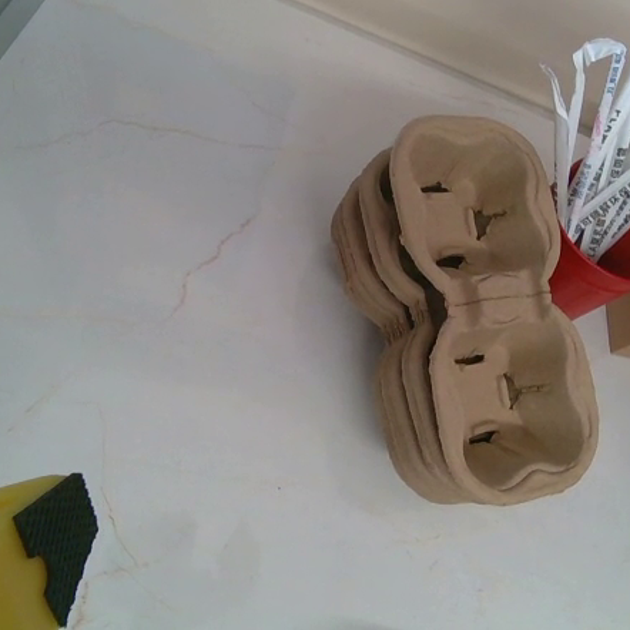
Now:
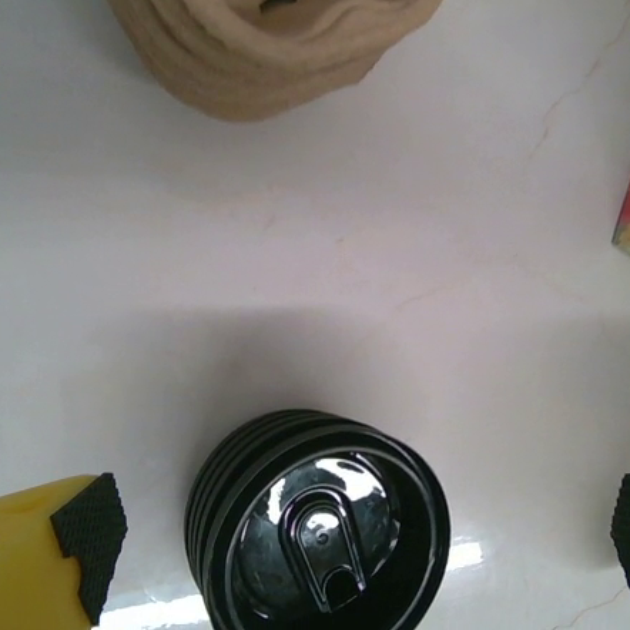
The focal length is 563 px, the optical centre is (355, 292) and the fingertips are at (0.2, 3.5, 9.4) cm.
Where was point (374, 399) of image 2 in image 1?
out of view
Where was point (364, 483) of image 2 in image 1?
out of view
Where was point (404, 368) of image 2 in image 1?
out of view
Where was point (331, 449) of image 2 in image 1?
out of view
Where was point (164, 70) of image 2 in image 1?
[402, 463]
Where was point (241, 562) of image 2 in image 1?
out of view
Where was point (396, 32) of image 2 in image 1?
[559, 488]
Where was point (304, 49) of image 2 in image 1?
[504, 495]
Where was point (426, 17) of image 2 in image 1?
[578, 478]
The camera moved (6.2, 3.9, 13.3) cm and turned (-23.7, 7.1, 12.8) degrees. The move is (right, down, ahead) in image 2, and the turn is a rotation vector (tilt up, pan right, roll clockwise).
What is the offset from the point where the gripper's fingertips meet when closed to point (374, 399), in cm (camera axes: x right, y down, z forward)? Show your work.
In image 1: out of view, so can't triangulate
Depth by eye: about 27.4 cm
Right of the camera = (x - centre x) * depth / focal length = (374 - 355) * 27.4 / 563 = 0.9 cm
Down from the camera = (y - centre y) * depth / focal length = (399 - 292) * 27.4 / 563 = 5.2 cm
From the fingertips = (right, down, depth) - fingertips = (0.9, 5.2, 27.4) - (0.2, 3.5, 9.4) = (0.7, 1.7, 18.0) cm
Between the fingers? no
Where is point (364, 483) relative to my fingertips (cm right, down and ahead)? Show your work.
In image 1: out of view, so can't triangulate
Depth by eye: about 21.7 cm
Right of the camera = (x - centre x) * depth / focal length = (364 - 355) * 21.7 / 563 = 0.3 cm
Down from the camera = (y - centre y) * depth / focal length = (483 - 292) * 21.7 / 563 = 7.4 cm
From the fingertips = (right, down, depth) - fingertips = (0.3, 7.4, 21.7) - (0.2, 3.5, 9.4) = (0.1, 3.9, 12.3) cm
Between the fingers? no
